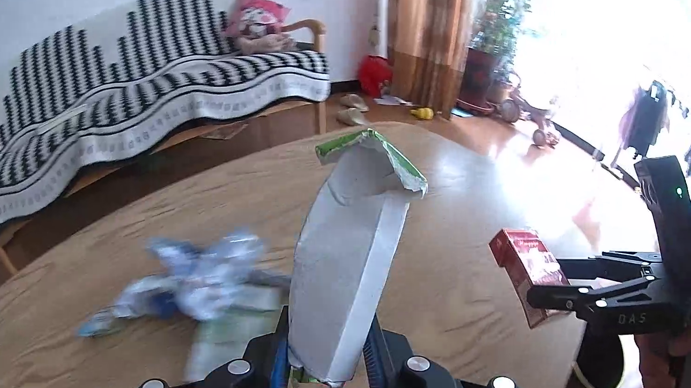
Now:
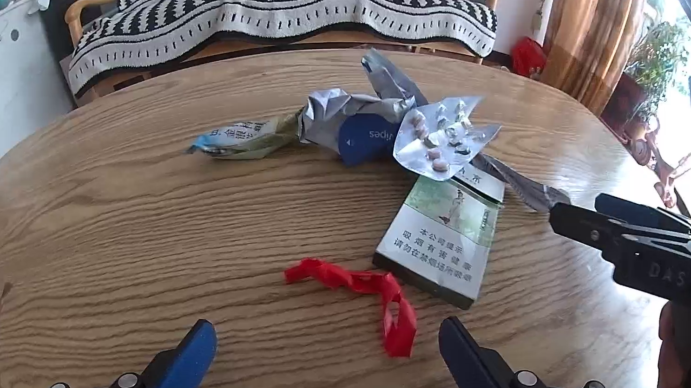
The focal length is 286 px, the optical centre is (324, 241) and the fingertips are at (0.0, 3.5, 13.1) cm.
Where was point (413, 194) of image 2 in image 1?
[203, 333]
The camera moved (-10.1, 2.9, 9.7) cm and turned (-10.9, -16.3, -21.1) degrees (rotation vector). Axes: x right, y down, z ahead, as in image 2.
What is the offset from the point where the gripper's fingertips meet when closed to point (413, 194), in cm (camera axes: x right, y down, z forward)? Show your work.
Match in image 1: (203, 333)
Lens distortion: too large to triangulate
Estimated depth ≈ 15.6 cm
Right of the camera ≈ 5.0 cm
Down from the camera ≈ -2.7 cm
Offset = (right, down, depth) − fingertips = (5.0, -2.7, 15.6) − (0.0, 3.5, 13.1) = (5.0, -6.2, 2.5) cm
Between the fingers? no
